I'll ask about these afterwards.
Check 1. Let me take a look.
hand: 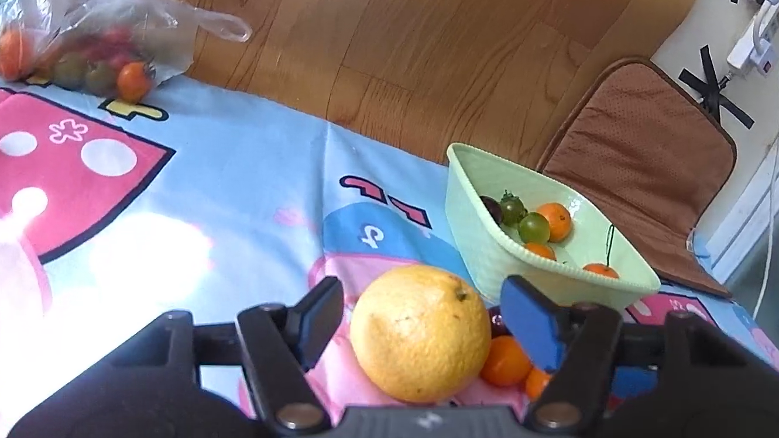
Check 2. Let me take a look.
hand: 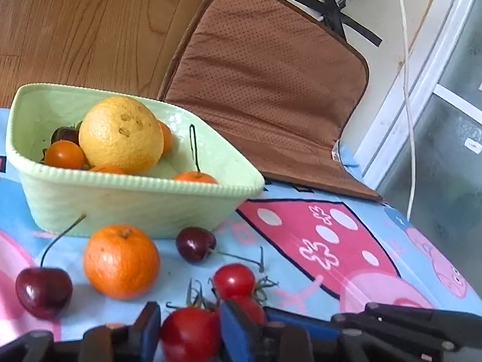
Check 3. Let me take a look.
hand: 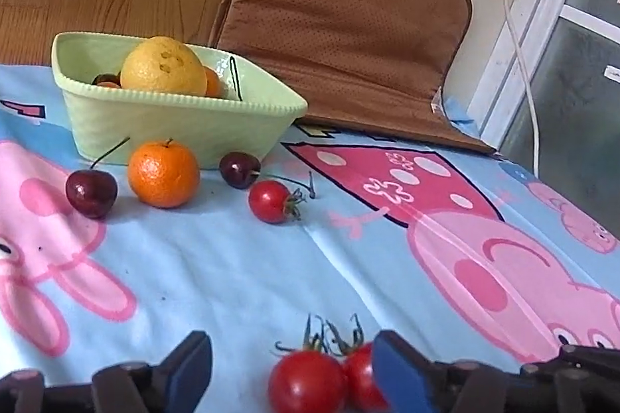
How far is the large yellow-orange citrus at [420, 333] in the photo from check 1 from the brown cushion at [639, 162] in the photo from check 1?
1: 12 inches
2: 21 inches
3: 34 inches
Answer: 2
